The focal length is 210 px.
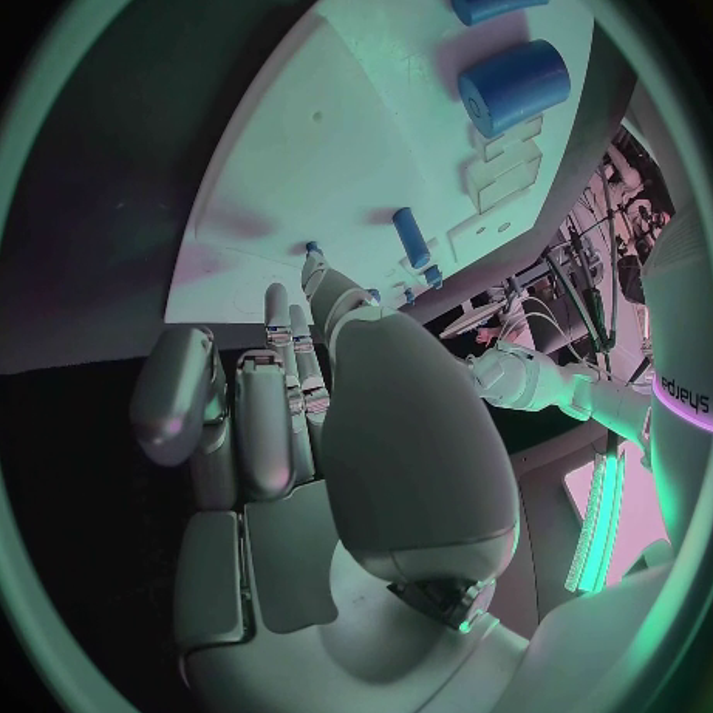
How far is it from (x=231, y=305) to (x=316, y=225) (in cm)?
12.0

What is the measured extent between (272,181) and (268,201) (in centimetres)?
1.3

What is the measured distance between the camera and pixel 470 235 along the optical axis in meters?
0.230

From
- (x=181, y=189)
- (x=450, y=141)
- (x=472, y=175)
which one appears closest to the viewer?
(x=181, y=189)

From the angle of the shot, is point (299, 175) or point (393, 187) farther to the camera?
point (393, 187)

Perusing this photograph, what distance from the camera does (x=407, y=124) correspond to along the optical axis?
0.091 meters

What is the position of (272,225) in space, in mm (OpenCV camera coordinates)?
(-56, -71, 124)

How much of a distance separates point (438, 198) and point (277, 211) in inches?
5.51

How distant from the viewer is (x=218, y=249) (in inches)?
4.81

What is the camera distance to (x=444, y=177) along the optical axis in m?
0.138

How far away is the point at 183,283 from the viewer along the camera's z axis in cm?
13.4

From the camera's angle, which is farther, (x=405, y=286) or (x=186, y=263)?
(x=405, y=286)

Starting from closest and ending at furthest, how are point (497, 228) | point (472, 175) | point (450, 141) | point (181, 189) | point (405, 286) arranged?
point (181, 189) < point (450, 141) < point (472, 175) < point (497, 228) < point (405, 286)

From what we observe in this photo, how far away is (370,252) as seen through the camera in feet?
0.678

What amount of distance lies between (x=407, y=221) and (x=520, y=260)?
1.811 feet

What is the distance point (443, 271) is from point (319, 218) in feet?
0.825

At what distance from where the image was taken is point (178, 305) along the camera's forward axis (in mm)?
154

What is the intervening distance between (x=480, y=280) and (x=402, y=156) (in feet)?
1.620

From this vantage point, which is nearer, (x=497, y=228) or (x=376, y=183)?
(x=376, y=183)

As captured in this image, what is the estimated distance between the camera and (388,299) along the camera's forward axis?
0.362 metres

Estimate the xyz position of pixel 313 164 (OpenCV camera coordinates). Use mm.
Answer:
(-24, -87, 98)

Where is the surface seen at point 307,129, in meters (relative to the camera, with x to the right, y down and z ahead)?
(-0.024, -0.090, 0.078)

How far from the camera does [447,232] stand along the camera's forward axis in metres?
0.222
